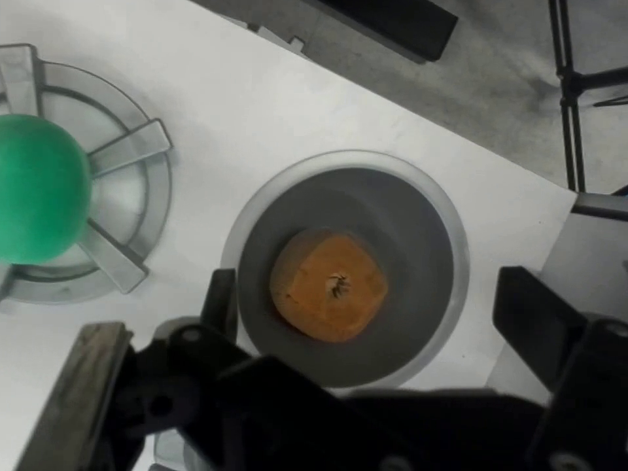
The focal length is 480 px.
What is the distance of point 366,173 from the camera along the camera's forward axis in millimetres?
312

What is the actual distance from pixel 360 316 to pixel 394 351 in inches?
2.04

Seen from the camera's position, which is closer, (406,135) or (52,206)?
(52,206)

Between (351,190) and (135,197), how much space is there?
135 millimetres

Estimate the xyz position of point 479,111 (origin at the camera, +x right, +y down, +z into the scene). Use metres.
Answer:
(0.280, -0.211, 0.835)

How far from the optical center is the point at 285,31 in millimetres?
746

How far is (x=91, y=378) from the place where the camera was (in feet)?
0.310

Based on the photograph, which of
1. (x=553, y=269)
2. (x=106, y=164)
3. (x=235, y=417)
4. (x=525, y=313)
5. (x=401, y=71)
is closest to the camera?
(x=235, y=417)

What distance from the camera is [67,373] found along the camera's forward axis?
96mm

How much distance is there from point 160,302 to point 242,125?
0.121m

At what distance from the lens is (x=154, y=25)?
268 mm

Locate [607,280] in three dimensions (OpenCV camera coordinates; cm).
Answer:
(17.7, 2.7, 30.2)

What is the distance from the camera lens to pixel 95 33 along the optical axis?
0.262 m

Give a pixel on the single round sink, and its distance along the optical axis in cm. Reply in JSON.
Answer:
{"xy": [420, 248], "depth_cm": 33.2}

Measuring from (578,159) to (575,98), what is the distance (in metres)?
0.093

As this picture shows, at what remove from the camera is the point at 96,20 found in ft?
0.856

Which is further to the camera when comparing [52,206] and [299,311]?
[299,311]

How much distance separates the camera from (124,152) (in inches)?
9.86
